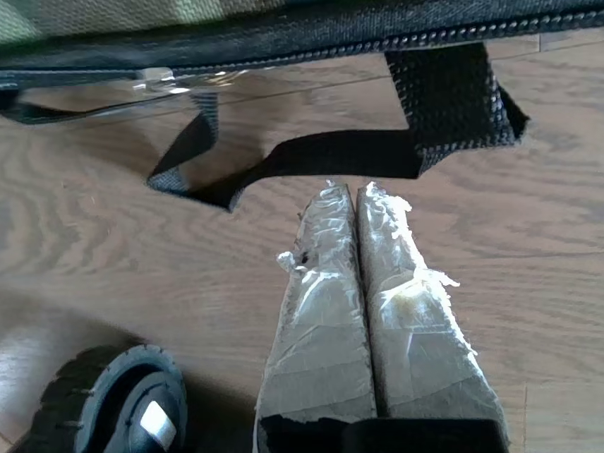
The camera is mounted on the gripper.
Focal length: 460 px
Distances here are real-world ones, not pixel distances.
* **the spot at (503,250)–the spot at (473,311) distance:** 5.9 centimetres
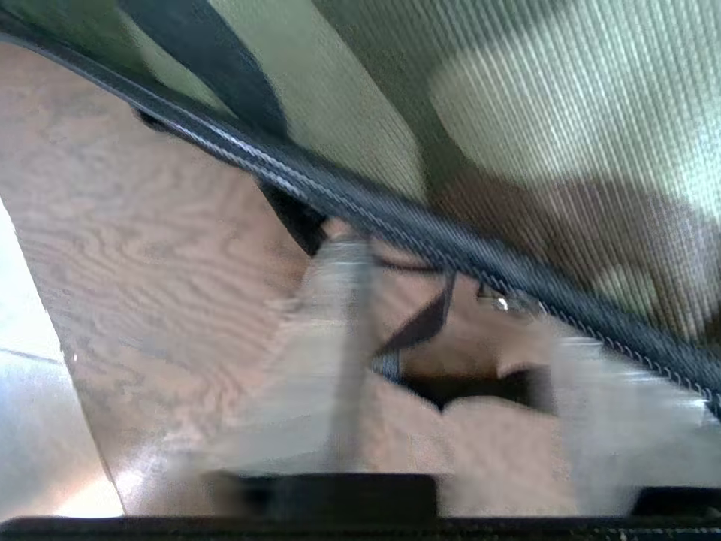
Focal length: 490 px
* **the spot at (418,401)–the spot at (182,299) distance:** 22.5 centimetres
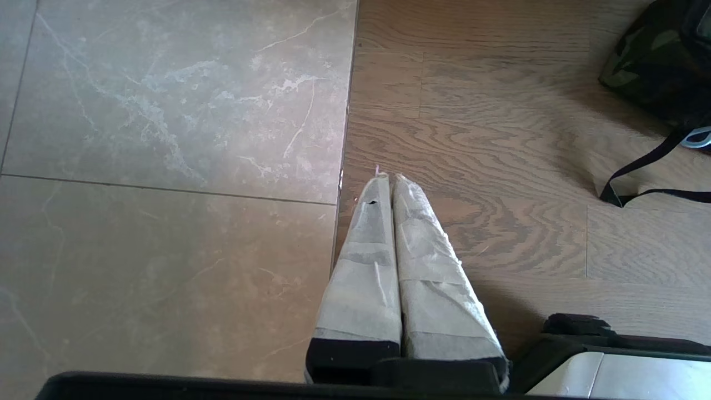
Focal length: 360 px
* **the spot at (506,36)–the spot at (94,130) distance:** 77.3 centimetres
